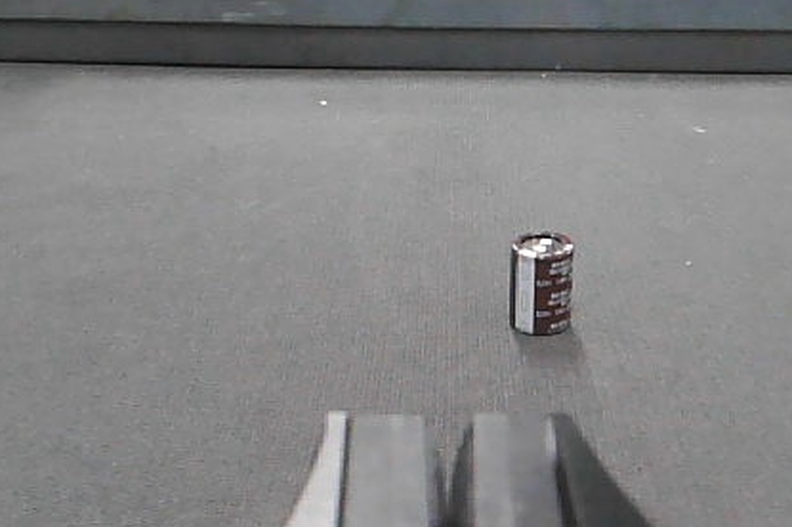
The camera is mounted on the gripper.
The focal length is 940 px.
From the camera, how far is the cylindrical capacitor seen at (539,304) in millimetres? 435
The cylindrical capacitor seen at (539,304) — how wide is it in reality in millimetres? 28
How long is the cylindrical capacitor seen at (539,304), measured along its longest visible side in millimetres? 47
